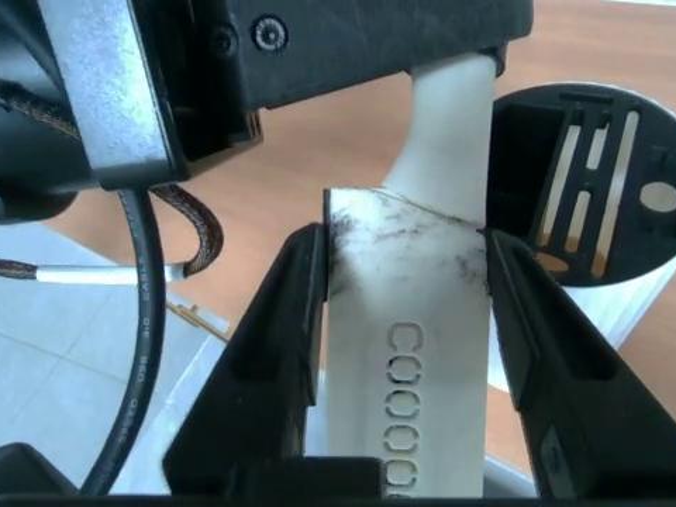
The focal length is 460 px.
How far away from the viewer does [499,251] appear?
11.3 centimetres

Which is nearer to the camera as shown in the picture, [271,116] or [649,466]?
[649,466]

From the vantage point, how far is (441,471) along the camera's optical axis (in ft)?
0.411

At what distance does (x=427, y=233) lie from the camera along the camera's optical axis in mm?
122

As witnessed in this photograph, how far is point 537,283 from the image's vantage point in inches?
4.04

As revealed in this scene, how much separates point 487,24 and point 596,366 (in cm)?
8.5

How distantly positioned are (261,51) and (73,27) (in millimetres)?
39

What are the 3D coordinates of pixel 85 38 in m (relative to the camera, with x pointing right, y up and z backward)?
(-0.049, 0.042, -0.093)

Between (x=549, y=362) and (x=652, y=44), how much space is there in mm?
654

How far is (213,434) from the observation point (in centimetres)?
7.1

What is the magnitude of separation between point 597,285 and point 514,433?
204 millimetres

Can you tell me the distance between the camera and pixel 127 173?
10.1cm

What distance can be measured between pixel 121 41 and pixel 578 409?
10.8 cm

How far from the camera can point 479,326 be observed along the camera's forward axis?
0.398 feet

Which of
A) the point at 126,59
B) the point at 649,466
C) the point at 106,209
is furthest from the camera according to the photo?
the point at 106,209

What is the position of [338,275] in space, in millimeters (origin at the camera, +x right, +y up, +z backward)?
(0, -6, -124)

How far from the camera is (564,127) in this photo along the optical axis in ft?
0.876

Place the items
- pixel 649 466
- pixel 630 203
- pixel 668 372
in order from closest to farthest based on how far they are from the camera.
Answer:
pixel 649 466, pixel 630 203, pixel 668 372

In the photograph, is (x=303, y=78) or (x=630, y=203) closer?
(x=303, y=78)

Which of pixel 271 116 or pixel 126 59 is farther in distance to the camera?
pixel 271 116

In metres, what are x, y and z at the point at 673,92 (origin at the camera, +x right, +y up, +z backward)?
(0.388, 0.187, -0.500)

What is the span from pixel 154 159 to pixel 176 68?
0.022 metres

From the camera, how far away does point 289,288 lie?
0.337ft
